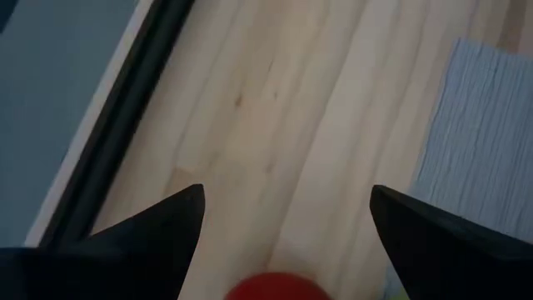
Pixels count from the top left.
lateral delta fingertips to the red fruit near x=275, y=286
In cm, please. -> 0.6 cm to the left
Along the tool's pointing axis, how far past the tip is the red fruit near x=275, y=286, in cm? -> roughly 2.3 cm
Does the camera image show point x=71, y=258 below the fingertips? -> yes
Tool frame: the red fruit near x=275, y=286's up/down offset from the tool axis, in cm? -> 7.0 cm down
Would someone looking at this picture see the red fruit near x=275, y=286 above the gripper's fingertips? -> no
